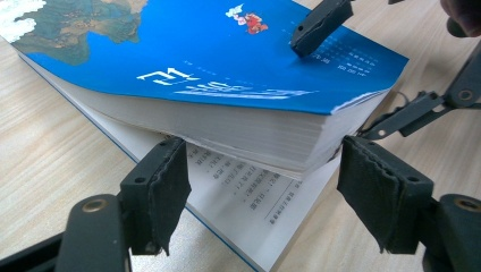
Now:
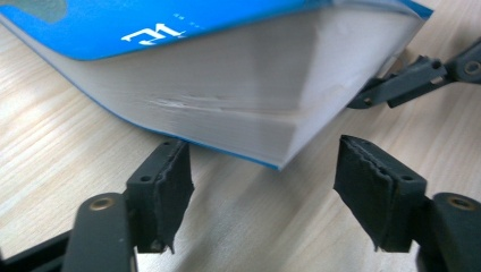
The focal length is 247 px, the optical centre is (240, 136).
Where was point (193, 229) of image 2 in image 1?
[190, 229]
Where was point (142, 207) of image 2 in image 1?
on the gripper
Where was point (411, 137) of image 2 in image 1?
hidden
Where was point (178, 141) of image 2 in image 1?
on the gripper
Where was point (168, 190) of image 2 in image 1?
on the gripper
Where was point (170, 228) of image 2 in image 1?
on the gripper
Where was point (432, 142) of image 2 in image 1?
hidden
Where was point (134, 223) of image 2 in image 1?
on the gripper
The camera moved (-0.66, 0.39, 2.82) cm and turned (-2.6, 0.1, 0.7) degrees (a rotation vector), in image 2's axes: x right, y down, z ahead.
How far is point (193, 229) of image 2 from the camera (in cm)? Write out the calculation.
Match in image 1: (190, 229)
Lens distortion: small
Without the rotation = (190, 229) rotated by (2.6, -0.1, -0.7) degrees = (191, 217)
Disparity in y = 217 - 229 = -12 px
Pixels from centre = 217 - 136 = 81 px
Depth = (focal length * move down - pixels from centre * move ahead) / disparity = (247 * 0.39 - 81 * 2.82) / (-12) = (96.33 - 228.42) / (-12) = -132.09 / (-12) = 11.0 cm
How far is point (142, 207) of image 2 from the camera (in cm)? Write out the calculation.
Match in image 1: it moves with the camera, so can't triangulate
Estimated depth: about 6.6 cm
